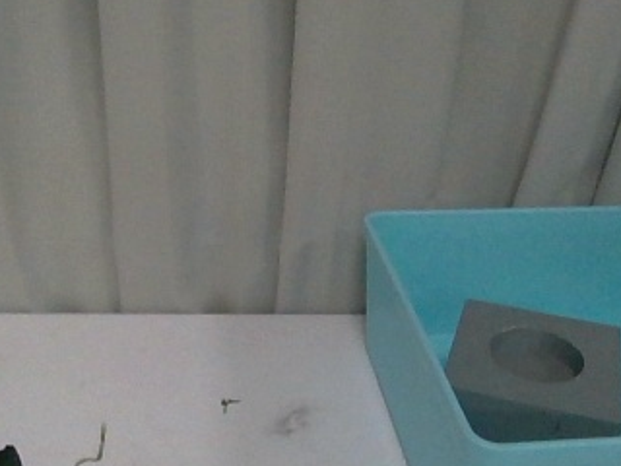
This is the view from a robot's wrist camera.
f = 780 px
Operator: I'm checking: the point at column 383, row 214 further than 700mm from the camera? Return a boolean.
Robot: false
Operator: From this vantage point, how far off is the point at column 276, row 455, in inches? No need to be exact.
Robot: 18in
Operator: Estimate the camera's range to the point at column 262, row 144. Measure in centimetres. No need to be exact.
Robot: 53cm
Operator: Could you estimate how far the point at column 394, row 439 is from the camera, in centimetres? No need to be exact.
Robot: 48cm
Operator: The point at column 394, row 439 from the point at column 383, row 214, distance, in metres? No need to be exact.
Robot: 0.15m
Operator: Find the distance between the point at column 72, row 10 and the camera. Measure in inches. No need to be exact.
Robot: 18in
